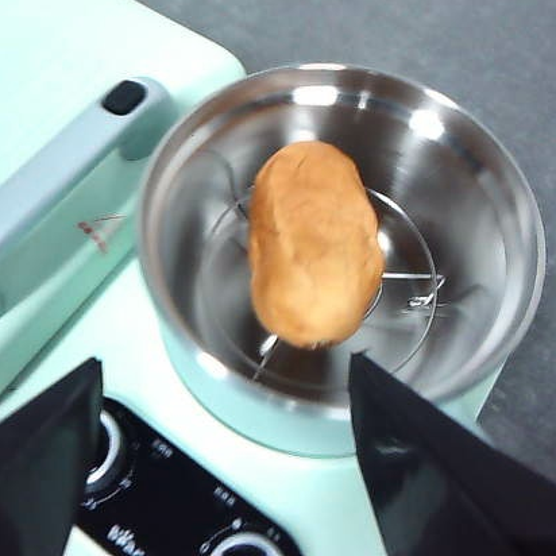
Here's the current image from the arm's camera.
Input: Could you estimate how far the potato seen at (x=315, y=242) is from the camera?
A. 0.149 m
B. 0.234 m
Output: B
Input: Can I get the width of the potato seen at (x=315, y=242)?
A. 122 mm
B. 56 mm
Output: B
